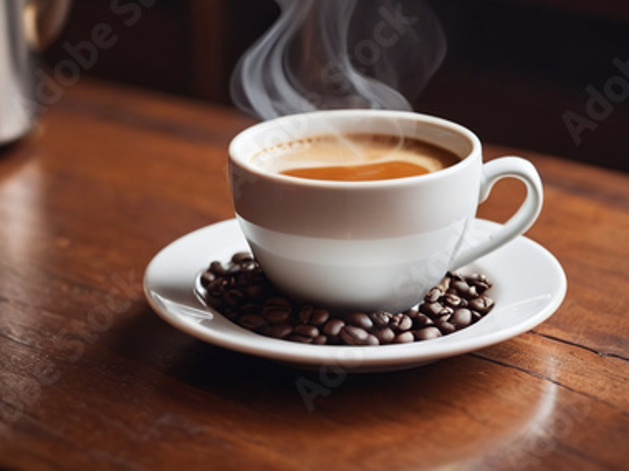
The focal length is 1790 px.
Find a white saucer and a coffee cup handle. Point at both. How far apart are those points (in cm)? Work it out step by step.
White saucer: pixel (504, 270), depth ≈ 69.7 cm
Coffee cup handle: pixel (518, 215), depth ≈ 67.2 cm
Gap in the image plane ≈ 2.2 cm
Depth gap = 69.7 - 67.2 = 2.5 cm
Total distance = sqrt(gap in the image plane^2 + depth gap^2) = sqrt(2.2^2 + 2.5^2) = 3.3 cm
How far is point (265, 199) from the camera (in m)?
0.657
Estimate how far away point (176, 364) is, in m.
0.667
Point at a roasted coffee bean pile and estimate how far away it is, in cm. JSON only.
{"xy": [326, 326], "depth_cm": 65.1}
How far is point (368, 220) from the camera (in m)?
0.646
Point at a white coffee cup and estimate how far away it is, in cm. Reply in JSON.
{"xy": [368, 215], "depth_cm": 64.5}
